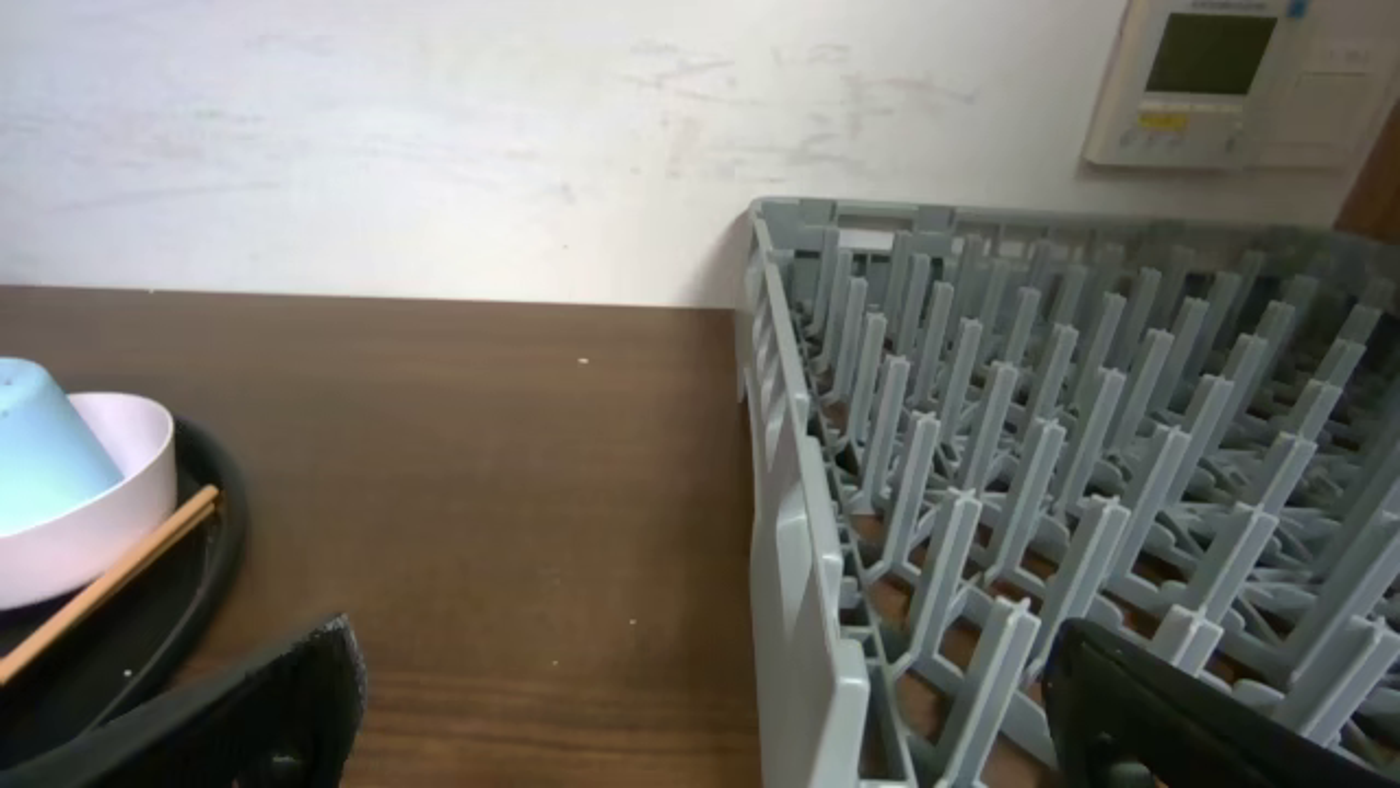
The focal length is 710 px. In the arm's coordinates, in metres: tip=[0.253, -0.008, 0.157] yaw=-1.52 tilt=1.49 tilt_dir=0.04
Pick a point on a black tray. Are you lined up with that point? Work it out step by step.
Black tray: pixel (103, 668)
Where the gripper would land if lowered vertically: below the picture
Error right in the picture ≈ -0.229 m
Error up in the picture ≈ 0.123 m
Picture right, in the arm's axes = (cos(yaw), sin(yaw)) = (cos(-1.52), sin(-1.52)) = (0.051, -0.999)
Picture up, in the arm's axes = (-sin(yaw), cos(yaw)) = (0.999, 0.051)
Move = error right * picture right + error up * picture up = -0.229 * (0.051, -0.999) + 0.123 * (0.999, 0.051) = (0.111, 0.235) m
New position = tip + move = (0.253, -0.008) + (0.111, 0.235) = (0.364, 0.227) m
Distance to move = sqrt(0.111^2 + 0.235^2) = 0.260 m
Lined up (within 0.02 m)? 0.260 >= 0.02, so no
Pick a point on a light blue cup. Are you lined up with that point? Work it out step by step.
Light blue cup: pixel (60, 471)
Where the gripper would land if lowered vertically: below the picture
Error right in the picture ≈ -0.271 m
Error up in the picture ≈ 0.182 m
Picture right, in the arm's axes = (cos(yaw), sin(yaw)) = (cos(-1.52), sin(-1.52)) = (0.051, -0.999)
Picture up, in the arm's axes = (-sin(yaw), cos(yaw)) = (0.999, 0.051)
Move = error right * picture right + error up * picture up = -0.271 * (0.051, -0.999) + 0.182 * (0.999, 0.051) = (0.168, 0.280) m
New position = tip + move = (0.253, -0.008) + (0.168, 0.280) = (0.421, 0.272) m
Distance to move = sqrt(0.168^2 + 0.280^2) = 0.327 m
Lined up (within 0.02 m)? 0.327 >= 0.02, so no
